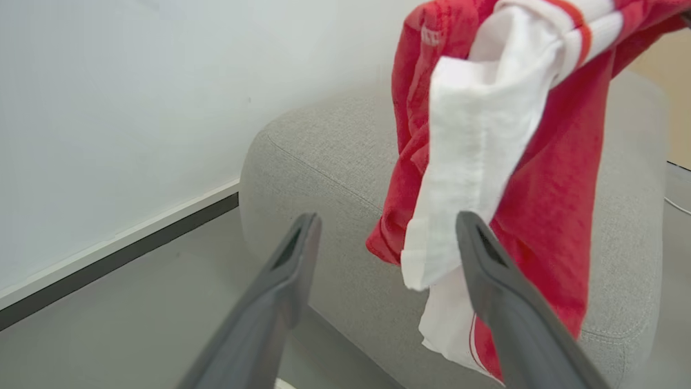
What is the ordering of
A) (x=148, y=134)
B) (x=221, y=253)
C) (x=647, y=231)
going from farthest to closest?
(x=221, y=253)
(x=148, y=134)
(x=647, y=231)

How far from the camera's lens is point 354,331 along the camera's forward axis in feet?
1.517

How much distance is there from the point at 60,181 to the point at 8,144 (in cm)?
8.6

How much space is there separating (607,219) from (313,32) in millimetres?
679

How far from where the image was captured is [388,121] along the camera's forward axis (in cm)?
47.8

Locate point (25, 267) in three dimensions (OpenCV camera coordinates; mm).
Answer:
(-506, 115, 562)

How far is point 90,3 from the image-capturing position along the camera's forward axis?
0.465 metres

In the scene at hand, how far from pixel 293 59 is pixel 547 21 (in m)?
0.726

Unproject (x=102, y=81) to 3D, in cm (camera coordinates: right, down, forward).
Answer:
(-35.6, -16.7, 52.2)

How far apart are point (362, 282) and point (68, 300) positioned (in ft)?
1.834

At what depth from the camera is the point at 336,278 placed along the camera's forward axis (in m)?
0.433

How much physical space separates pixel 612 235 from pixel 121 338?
2.400ft

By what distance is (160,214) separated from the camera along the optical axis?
702 mm

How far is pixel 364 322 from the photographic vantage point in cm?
43.1

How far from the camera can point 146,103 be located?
0.584 meters

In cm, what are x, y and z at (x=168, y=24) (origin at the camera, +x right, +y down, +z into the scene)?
(-27.6, -26.7, 54.9)

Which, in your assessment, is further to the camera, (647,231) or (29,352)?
(29,352)

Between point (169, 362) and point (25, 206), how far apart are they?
0.315 meters

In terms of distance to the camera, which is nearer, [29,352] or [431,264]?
[431,264]

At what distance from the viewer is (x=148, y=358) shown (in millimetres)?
555

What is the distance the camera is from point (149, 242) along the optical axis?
70.8cm

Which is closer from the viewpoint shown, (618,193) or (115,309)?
(618,193)

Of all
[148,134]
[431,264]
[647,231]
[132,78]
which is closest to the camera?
[431,264]
